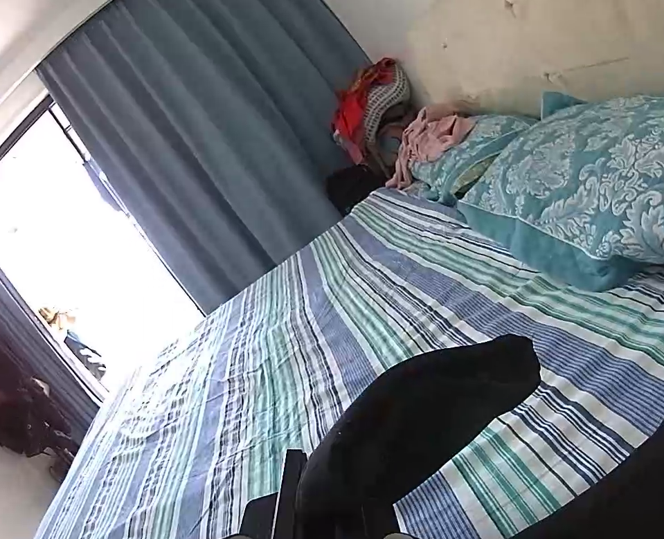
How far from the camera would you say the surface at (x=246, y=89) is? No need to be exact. 228 centimetres
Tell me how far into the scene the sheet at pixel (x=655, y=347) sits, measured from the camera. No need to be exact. 31 centimetres
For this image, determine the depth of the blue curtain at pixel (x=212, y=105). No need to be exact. 226 centimetres
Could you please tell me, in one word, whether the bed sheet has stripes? Yes
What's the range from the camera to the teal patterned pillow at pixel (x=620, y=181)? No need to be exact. 42 centimetres
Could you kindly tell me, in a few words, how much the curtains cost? Sorry, the photo can't show that.
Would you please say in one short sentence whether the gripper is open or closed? The gripper appears to be open.
